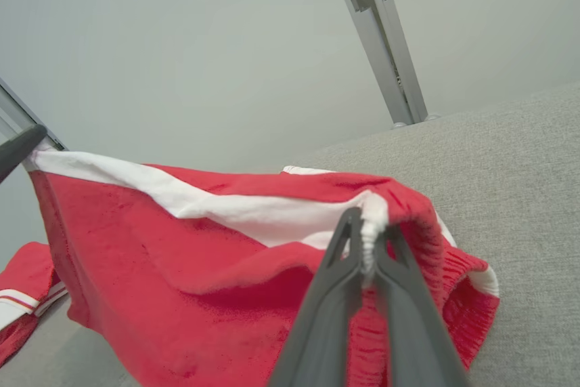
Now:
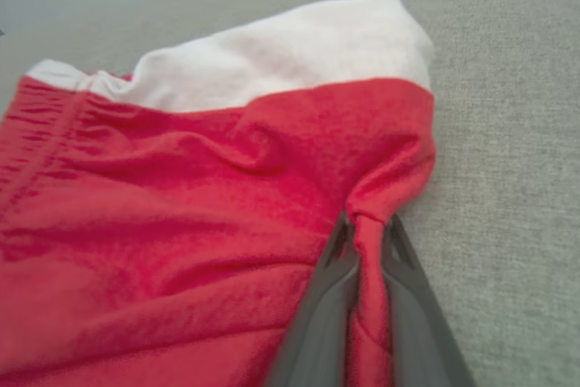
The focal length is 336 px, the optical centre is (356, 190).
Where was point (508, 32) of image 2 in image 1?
[456, 164]
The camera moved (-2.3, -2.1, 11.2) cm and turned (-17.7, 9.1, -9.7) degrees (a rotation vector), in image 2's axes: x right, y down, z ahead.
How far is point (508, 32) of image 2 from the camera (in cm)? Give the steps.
Same point in image 1: (456, 164)
Lens distortion: small
Corrected for the turn = (456, 164) rotated by (17.7, -9.1, 9.7) degrees = (417, 71)
Disparity in x = 417 - 508 = -91 px
Pixels from centre = 417 - 356 = 61 px
Depth = (focal length * move right - pixels from centre * move ahead) / disparity = (336 * (-2.3) - 61 * 11.2) / (-91) = (-772.8 - 683.2) / (-91) = -1456 / (-91) = 16.0 cm
